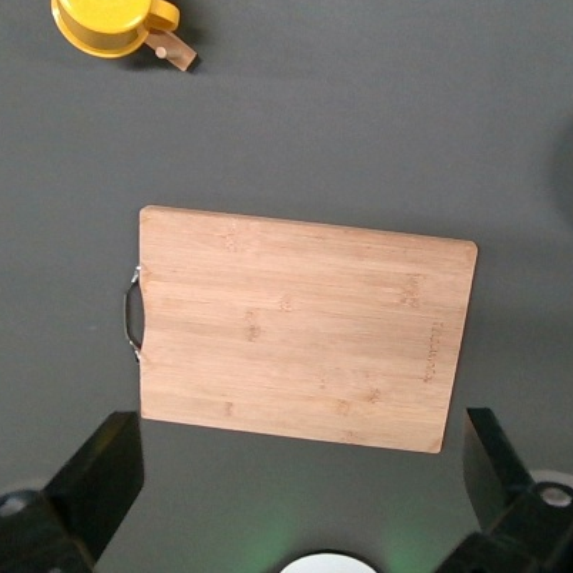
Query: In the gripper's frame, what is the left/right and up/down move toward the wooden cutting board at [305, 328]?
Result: 0.024 m to the left, then 0.065 m down
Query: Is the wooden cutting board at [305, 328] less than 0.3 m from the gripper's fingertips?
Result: no
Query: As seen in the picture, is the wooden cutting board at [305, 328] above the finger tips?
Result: yes
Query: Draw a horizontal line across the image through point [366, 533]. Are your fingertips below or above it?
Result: above
